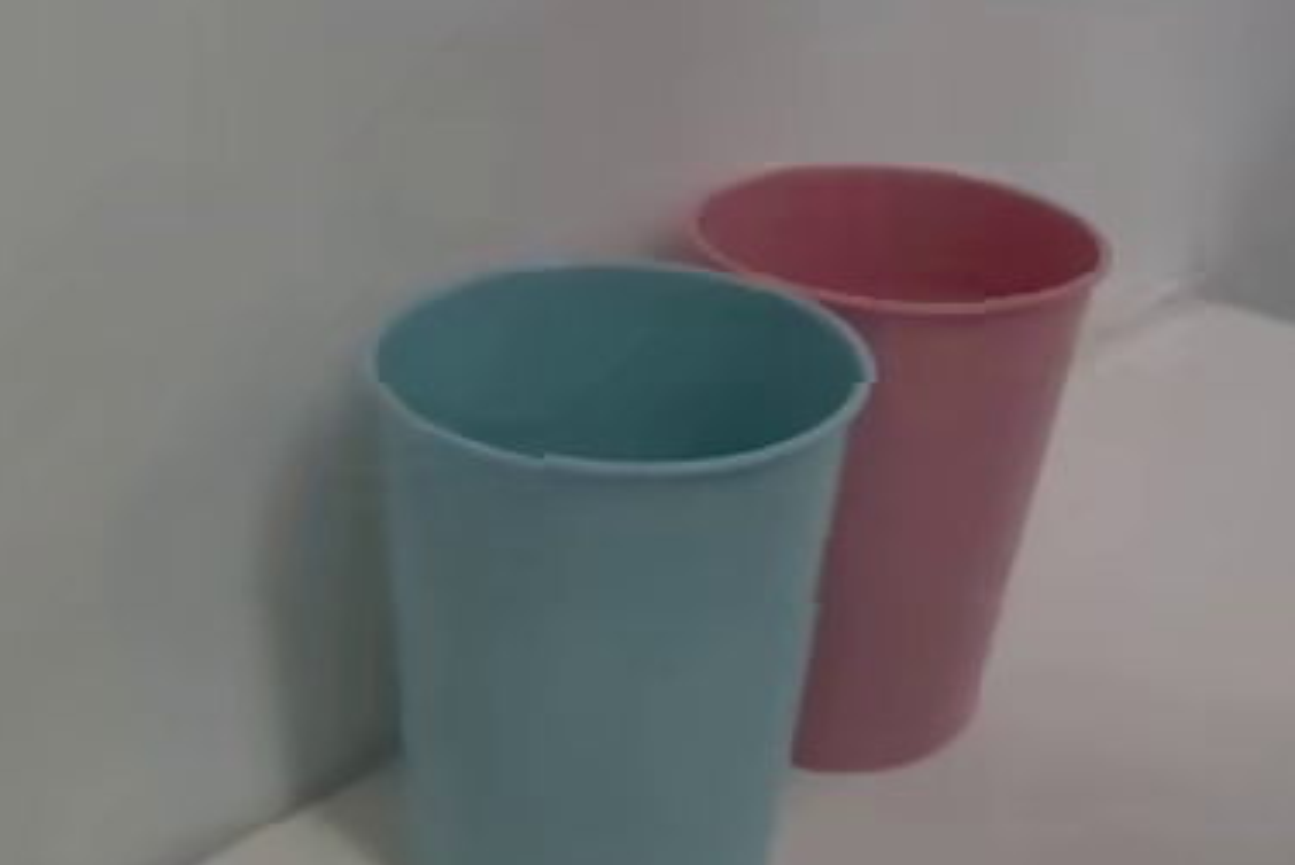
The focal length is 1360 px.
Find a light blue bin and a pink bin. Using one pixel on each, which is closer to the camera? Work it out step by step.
Light blue bin: at (604, 635), depth ≈ 41.8 cm
Pink bin: at (924, 497), depth ≈ 52.1 cm
Comparison: 41.8 < 52.1
Answer: light blue bin
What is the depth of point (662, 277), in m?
0.501
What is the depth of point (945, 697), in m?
0.594
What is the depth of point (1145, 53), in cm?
80.9
